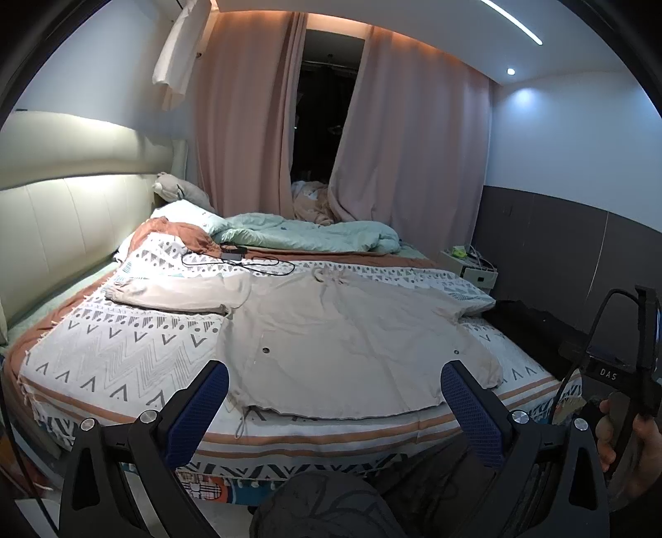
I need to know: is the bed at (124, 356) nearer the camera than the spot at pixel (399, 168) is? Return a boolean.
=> True
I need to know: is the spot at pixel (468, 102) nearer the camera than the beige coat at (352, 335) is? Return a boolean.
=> False
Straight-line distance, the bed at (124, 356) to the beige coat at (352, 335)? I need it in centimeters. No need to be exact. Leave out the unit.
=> 55
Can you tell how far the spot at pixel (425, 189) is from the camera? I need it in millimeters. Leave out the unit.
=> 1914
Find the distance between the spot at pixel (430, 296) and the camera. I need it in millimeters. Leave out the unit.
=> 982
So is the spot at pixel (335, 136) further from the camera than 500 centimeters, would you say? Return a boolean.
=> False
